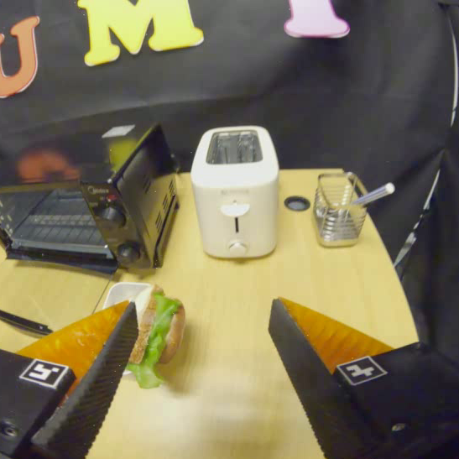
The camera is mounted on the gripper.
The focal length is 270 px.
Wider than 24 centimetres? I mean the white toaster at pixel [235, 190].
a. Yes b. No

b

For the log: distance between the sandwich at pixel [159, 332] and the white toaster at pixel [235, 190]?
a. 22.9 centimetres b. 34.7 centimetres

a

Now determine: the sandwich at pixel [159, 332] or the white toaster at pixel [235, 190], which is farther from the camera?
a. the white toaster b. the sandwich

a

